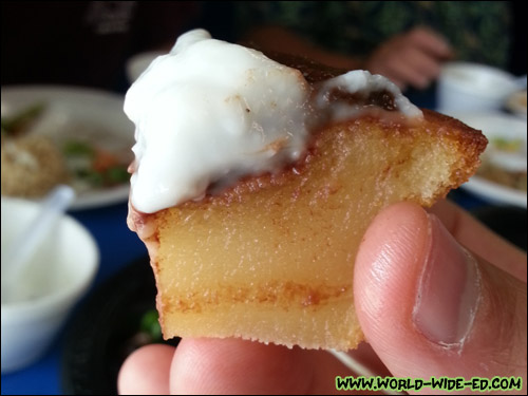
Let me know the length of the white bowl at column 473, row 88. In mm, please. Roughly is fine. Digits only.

105

